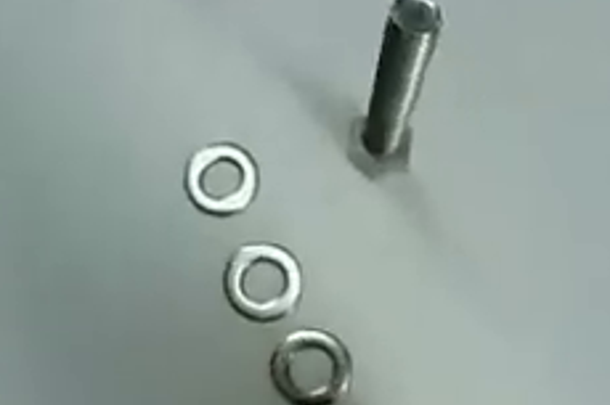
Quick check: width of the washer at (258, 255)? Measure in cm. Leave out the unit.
1.9
